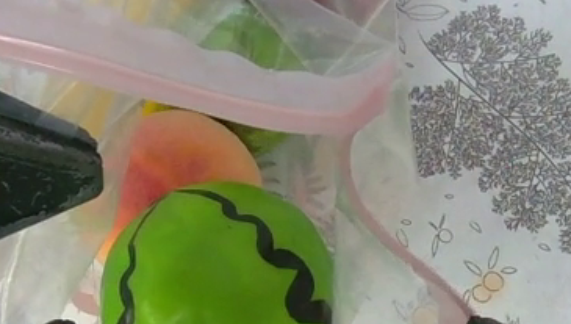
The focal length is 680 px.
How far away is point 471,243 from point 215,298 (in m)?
0.179

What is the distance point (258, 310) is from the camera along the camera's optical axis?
19.0 centimetres

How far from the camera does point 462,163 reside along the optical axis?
33.8cm

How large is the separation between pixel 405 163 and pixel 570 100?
0.082 metres

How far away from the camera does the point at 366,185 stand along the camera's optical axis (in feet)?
1.139

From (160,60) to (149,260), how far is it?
0.094m

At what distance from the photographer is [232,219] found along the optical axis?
20.0cm

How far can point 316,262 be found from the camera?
20.6 centimetres

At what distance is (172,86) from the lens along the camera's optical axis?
0.115m

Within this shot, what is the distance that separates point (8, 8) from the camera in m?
0.114

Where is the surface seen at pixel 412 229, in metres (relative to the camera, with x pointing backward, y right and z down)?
(-0.337, 0.063, 0.034)

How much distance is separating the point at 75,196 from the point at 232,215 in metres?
0.057

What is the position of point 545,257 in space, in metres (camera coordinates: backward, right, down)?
(-0.319, 0.123, 0.046)

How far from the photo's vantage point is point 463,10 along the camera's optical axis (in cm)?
35.4

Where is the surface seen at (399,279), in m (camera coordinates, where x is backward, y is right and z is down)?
(-0.330, 0.056, 0.058)

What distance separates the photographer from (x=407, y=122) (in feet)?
1.145
